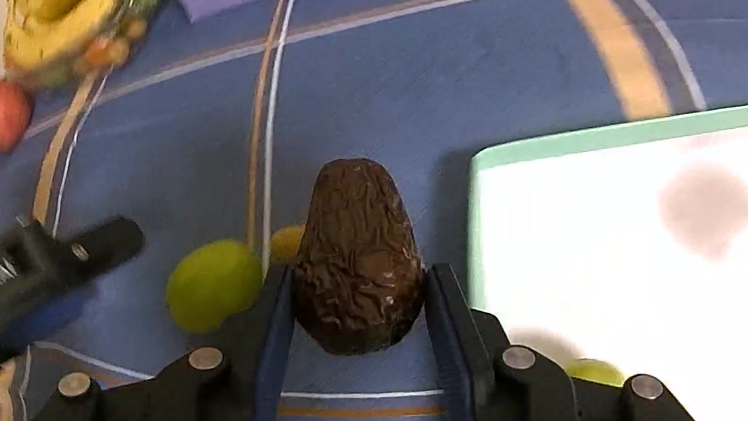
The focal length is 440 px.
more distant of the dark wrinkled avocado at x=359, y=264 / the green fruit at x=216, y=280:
The green fruit
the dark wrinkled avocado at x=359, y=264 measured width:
1.3 inches
